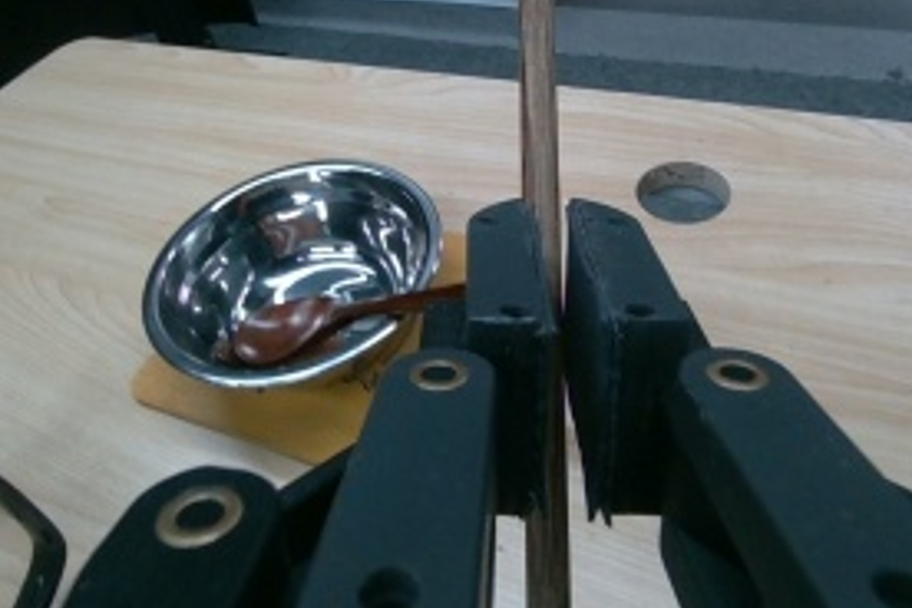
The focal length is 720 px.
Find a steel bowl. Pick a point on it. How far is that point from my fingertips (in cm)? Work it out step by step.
Where the fingertips would meet: at (543, 256), depth ≈ 11.2 cm
Steel bowl: at (322, 229), depth ≈ 37.2 cm
Forward = object depth - fingertip depth = 37.2 - 11.2 = 26.0 cm
Right of the fingertips ≈ -9.4 cm
Down from the fingertips ≈ 0.1 cm
Distance = √(forward² + right² + down²) = √(26.0² + (-9.4)² + 0.1²) = 27.6 cm
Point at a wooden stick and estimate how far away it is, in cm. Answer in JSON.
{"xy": [550, 566], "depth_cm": 8.1}
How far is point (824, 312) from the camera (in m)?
0.321
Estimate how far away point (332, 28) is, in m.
1.847
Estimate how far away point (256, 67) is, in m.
0.551
